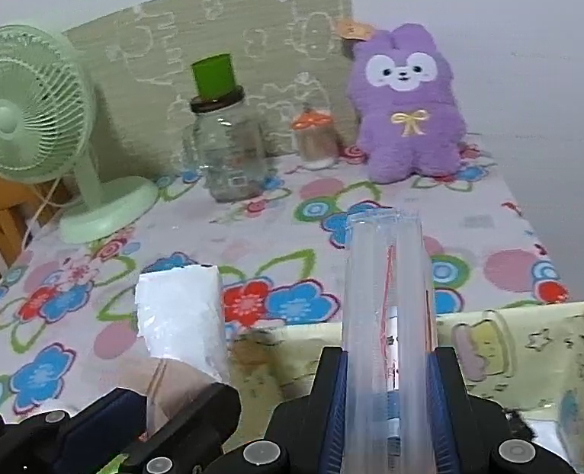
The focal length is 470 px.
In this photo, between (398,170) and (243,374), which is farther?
(398,170)

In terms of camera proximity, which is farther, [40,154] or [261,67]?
[261,67]

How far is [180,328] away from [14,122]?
48.2 centimetres

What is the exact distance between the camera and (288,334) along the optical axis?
24.4 centimetres

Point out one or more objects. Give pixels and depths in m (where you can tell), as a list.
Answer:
- yellow fabric bin (572, 354): 0.216 m
- clear plastic sleeve (387, 323)

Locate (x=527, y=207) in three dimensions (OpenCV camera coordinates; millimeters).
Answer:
(400, -52, 733)

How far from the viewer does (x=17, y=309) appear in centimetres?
52.8

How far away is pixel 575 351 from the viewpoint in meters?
0.213

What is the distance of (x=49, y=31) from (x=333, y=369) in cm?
54.1

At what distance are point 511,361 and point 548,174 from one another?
0.589 metres

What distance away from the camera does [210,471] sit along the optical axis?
76 mm

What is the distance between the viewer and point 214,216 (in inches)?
23.73

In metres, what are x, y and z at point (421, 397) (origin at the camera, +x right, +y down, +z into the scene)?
(0.030, 0.039, 0.106)

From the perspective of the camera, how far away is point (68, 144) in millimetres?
546

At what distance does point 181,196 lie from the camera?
68.3 centimetres

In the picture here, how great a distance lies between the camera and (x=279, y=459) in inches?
3.04

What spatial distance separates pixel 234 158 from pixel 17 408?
39.1 cm
